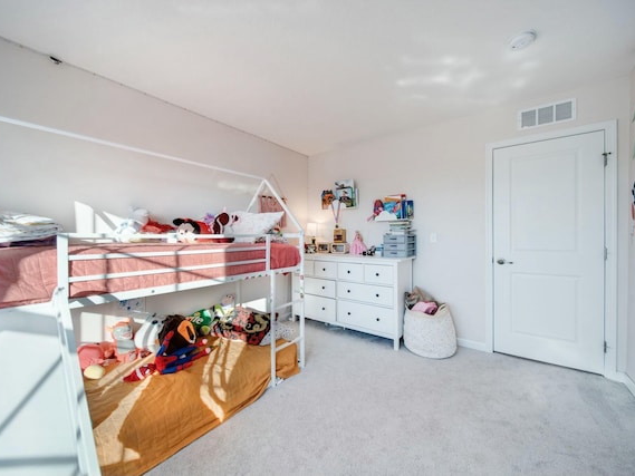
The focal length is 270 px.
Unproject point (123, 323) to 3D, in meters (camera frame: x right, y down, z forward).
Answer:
(-1.47, 0.65, 2.07)

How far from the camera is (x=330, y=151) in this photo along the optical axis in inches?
147

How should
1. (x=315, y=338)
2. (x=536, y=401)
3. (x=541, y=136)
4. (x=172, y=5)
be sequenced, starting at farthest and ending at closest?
(x=315, y=338) → (x=541, y=136) → (x=536, y=401) → (x=172, y=5)

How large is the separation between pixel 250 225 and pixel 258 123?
3.99 feet

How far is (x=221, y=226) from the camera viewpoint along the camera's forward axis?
245 cm

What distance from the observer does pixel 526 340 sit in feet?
7.92

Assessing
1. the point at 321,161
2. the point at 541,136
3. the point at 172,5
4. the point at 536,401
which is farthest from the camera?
the point at 321,161

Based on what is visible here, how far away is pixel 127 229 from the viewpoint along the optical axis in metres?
1.83

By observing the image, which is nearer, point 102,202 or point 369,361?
point 102,202

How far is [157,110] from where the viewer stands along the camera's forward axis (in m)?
2.38

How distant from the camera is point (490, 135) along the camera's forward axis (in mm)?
2550

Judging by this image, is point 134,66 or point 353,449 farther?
point 134,66

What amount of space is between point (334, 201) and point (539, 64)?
236 centimetres

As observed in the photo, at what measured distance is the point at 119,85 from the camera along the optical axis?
2165 mm

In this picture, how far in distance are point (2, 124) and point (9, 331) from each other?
56.6 inches

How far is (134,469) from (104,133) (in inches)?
86.8

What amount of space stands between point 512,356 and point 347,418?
1837mm

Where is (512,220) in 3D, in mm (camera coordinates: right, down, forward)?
(1846, -170, 2458)

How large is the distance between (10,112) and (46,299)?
4.93 feet

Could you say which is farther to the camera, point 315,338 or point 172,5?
point 315,338

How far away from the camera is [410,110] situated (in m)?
2.58

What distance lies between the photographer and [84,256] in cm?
118

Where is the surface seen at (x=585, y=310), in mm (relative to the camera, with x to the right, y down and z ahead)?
(2239, 604, 2158)
